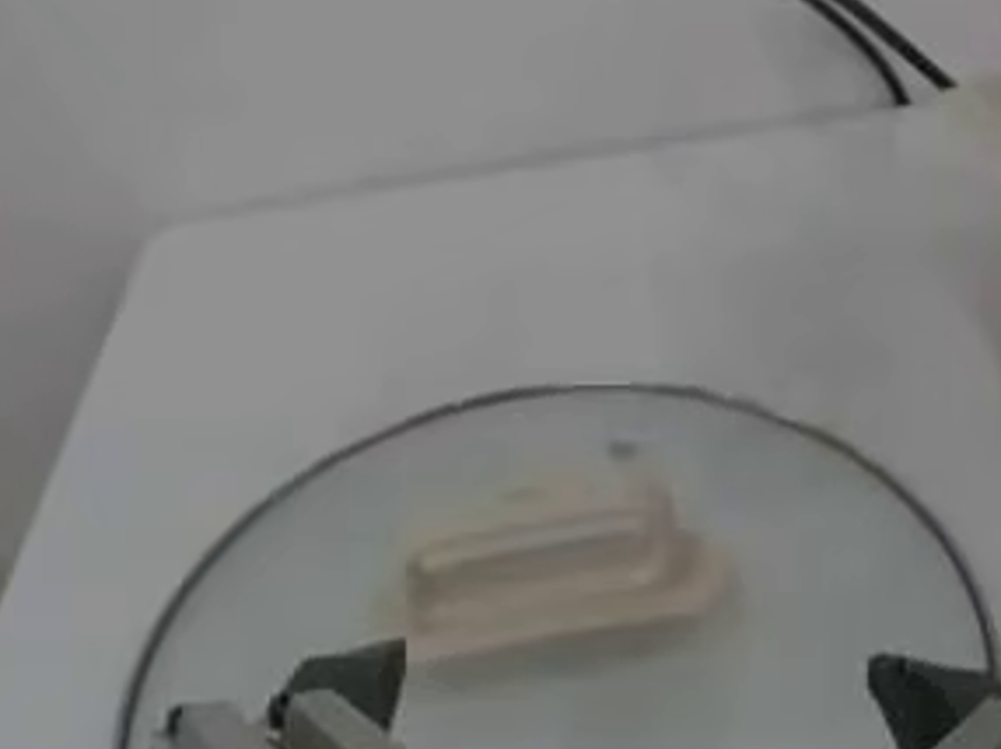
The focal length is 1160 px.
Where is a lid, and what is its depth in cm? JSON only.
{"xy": [649, 565], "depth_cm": 34.3}
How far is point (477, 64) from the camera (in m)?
0.614
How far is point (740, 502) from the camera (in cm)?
40.9
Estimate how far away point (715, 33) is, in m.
0.624
